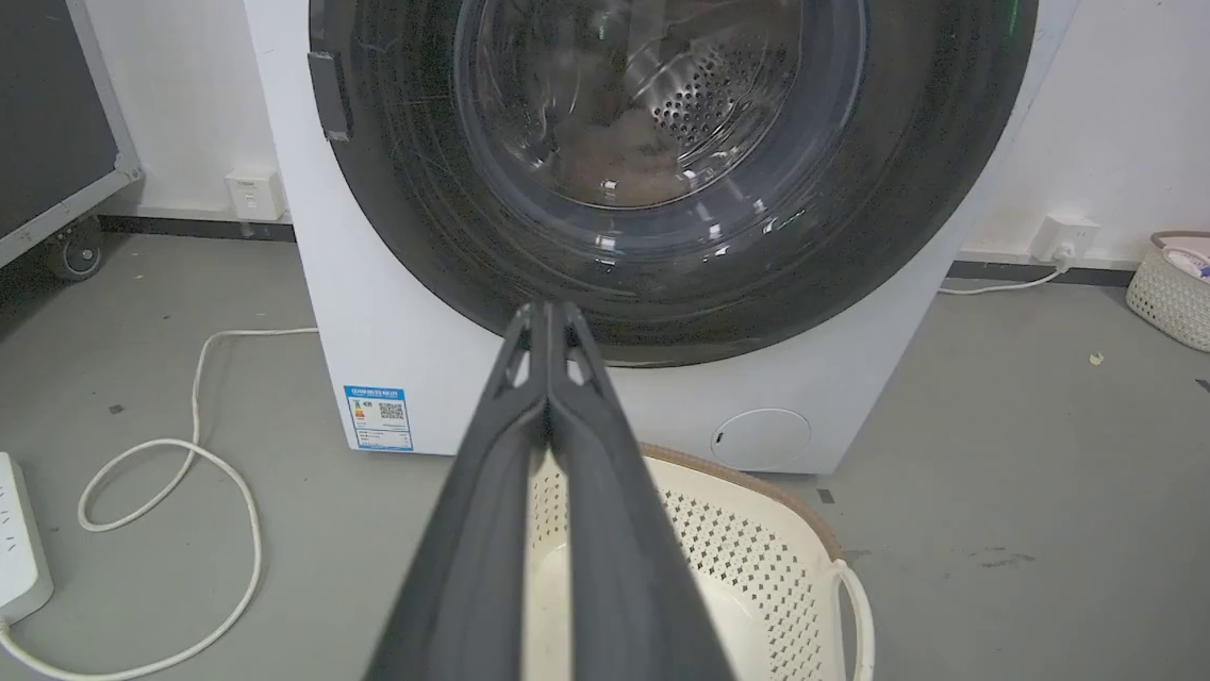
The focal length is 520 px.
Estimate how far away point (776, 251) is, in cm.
42.6
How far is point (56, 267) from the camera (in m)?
0.944
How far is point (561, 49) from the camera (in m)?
0.418
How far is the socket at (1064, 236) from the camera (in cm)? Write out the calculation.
True span ~ 10.2 cm
Edges: (1051, 261), (1076, 215)
Span in the image = sqrt((1076 - 1051)**2 + (261 - 215)**2) = 52 px
Distance from the camera = focal length * true span / span in the image = 520 * 10.2 / 52 = 102.0 cm
